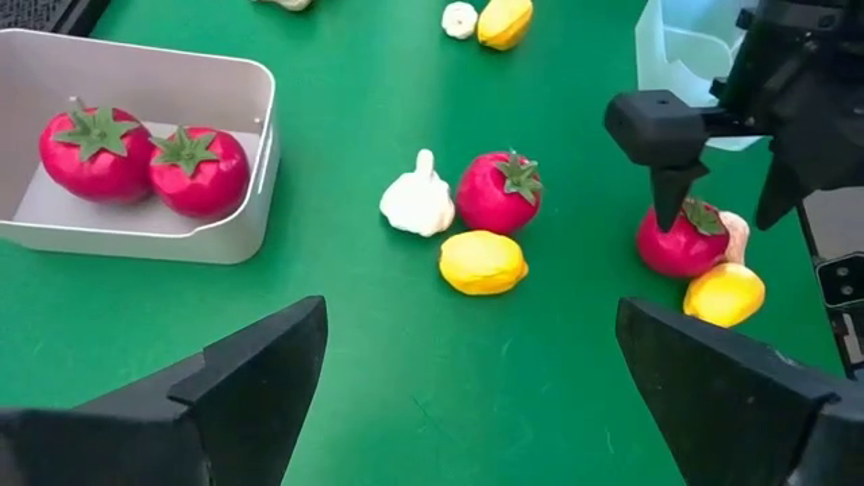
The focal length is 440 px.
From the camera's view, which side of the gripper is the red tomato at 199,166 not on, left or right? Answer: right
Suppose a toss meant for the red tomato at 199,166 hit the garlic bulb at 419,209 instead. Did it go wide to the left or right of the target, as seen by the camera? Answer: right
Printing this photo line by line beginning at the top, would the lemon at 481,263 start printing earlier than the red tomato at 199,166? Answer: no
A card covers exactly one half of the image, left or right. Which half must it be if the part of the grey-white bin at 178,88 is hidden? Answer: left
